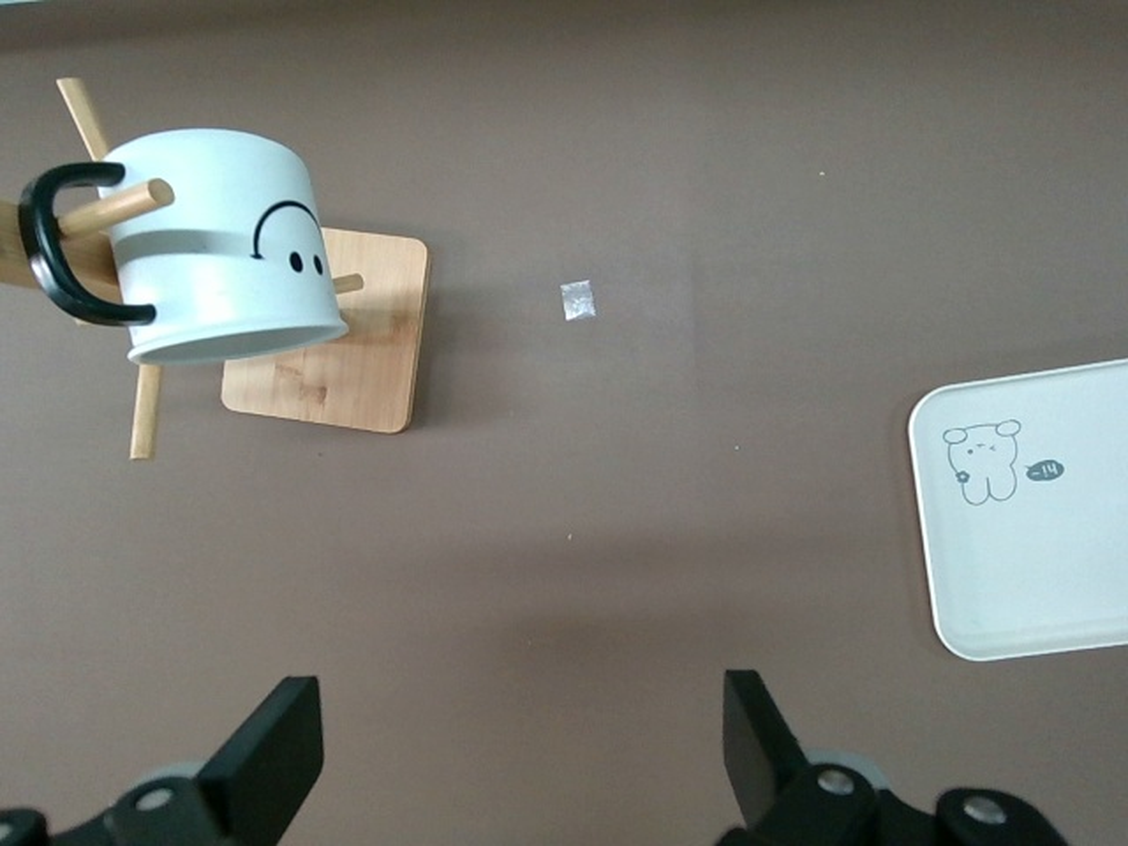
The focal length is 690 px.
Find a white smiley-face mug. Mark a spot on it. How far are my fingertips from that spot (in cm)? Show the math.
Where the fingertips would meet: at (526, 689), depth ≈ 16.4 cm
White smiley-face mug: at (224, 277), depth ≈ 28.7 cm
Forward = object depth − fingertip depth = 28.7 − 16.4 = 12.3 cm
Right of the fingertips ≈ -13.6 cm
Down from the fingertips ≈ -12.7 cm
Distance = √(forward² + right² + down²) = √(12.3² + (-13.6)² + (-12.7)²) = 22.3 cm
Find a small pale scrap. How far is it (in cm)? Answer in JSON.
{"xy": [577, 291], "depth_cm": 55.1}
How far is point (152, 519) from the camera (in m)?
0.584
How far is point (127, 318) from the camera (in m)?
0.275
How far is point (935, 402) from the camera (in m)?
0.532
